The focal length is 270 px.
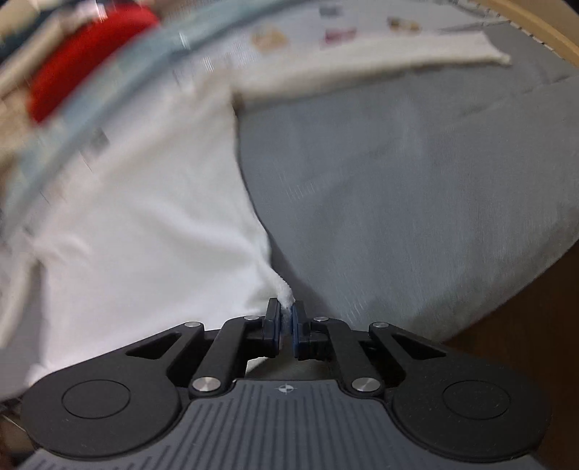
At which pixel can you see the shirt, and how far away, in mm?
(137,216), 324 mm

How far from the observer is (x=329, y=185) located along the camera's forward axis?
0.820 feet

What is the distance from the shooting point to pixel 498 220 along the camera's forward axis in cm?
18.1

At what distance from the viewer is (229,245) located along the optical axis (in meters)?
0.256

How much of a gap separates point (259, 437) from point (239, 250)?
0.699ft

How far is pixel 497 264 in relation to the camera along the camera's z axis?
6.64 inches

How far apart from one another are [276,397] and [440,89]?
359 mm

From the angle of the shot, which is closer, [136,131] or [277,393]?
[277,393]

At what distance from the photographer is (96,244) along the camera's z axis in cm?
33.6

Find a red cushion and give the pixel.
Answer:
(83, 61)

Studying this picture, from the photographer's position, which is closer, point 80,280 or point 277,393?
point 277,393

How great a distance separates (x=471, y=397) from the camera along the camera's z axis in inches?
1.75

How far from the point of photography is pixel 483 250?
177mm

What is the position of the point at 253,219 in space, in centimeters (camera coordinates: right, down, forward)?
(-3.1, -2.2, 25.9)

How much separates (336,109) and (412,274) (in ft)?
0.693

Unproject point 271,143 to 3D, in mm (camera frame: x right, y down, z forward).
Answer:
(-17, -114, 300)

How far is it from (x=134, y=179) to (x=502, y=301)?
48.0cm

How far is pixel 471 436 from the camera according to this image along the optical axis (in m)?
0.033

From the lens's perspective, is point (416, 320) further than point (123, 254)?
No
